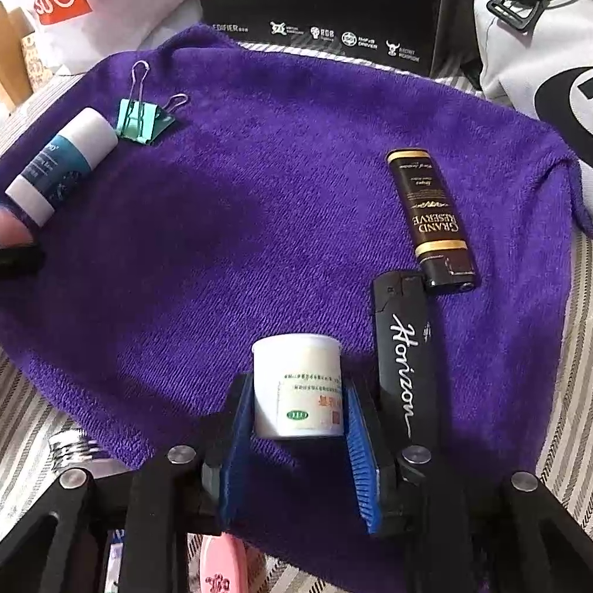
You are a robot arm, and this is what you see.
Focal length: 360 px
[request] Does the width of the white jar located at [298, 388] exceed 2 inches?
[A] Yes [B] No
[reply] [B]
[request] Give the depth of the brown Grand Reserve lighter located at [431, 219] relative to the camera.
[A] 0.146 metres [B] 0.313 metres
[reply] [A]
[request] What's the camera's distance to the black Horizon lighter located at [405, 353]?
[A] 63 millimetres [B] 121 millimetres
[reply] [B]
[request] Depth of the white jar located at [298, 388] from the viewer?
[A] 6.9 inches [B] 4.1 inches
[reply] [B]
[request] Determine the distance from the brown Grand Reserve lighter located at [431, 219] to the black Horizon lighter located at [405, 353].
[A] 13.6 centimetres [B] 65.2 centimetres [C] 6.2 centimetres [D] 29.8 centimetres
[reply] [C]
